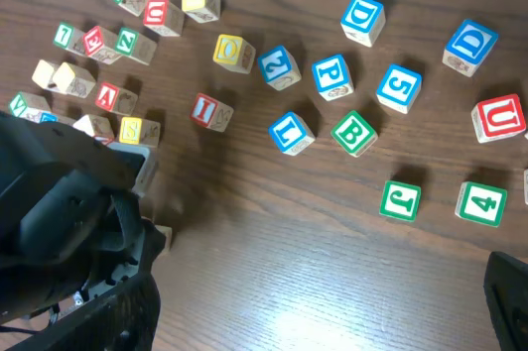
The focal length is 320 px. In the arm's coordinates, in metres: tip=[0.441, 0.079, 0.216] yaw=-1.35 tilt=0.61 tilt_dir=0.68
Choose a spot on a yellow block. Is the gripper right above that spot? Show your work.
Yellow block: pixel (228, 43)
Spot straight below the gripper: (380, 232)
Offset right in the image ≈ -0.149 m
Offset up in the image ≈ 0.192 m
Image right, in the arm's axes = (cos(yaw), sin(yaw)) = (cos(-1.35), sin(-1.35)) = (0.219, -0.976)
Image up, in the arm's axes = (-sin(yaw), cos(yaw)) = (0.976, 0.219)
Move = offset right × image right + offset up × image up = -0.149 × (0.219, -0.976) + 0.192 × (0.976, 0.219) = (0.155, 0.187) m
New position = tip + move = (0.441, 0.079) + (0.155, 0.187) = (0.596, 0.266) m
Length of the move = √(0.155² + 0.187²) = 0.243 m
Lined up (within 0.02 m)? 0.243 ≥ 0.02, so no
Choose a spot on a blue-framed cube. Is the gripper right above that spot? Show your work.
Blue-framed cube: pixel (473, 40)
Spot straight below the gripper: (380, 232)
Offset right in the image ≈ 0.082 m
Offset up in the image ≈ 0.161 m
Image right, in the arm's axes = (cos(yaw), sin(yaw)) = (cos(-1.35), sin(-1.35)) = (0.219, -0.976)
Image up, in the arm's axes = (-sin(yaw), cos(yaw)) = (0.976, 0.219)
Move = offset right × image right + offset up × image up = 0.082 × (0.219, -0.976) + 0.161 × (0.976, 0.219) = (0.175, -0.045) m
New position = tip + move = (0.441, 0.079) + (0.175, -0.045) = (0.616, 0.034) m
Length of the move = √(0.175² + (-0.045)²) = 0.181 m
Lined up (within 0.02 m)? 0.181 ≥ 0.02, so no
